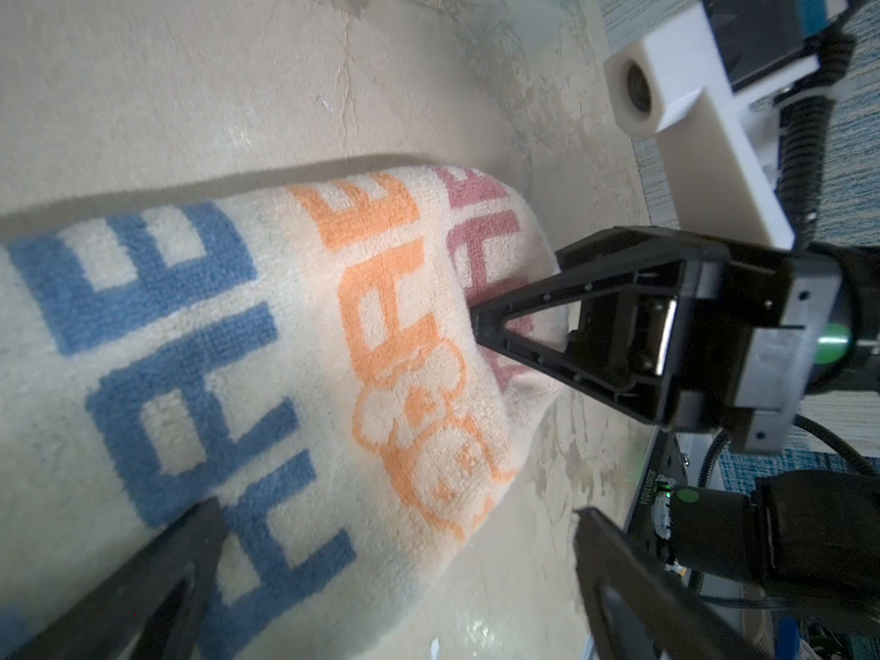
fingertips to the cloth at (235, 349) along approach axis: 0.020 m
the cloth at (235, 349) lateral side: left
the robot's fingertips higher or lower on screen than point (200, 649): higher
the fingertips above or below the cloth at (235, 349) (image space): below
